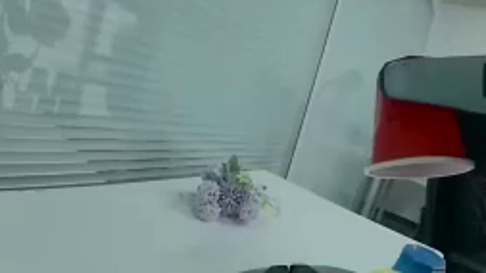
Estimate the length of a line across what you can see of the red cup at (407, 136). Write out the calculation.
True size ≈ 5.6 cm
Endpoints: (374, 133), (466, 144)
Size in pixels = sqrt((466 - 374)^2 + (144 - 133)^2) = 93 px
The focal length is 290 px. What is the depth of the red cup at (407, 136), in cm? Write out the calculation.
Depth = focal length * true size / size in pixels = 290 * 5.6 / 93 = 17.5 cm
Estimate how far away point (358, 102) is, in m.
1.592
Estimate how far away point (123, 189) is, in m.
0.521
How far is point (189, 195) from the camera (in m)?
0.597
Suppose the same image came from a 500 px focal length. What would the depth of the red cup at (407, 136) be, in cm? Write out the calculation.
Depth = focal length * true size / size in pixels = 500 * 5.6 / 93 = 30.1 cm
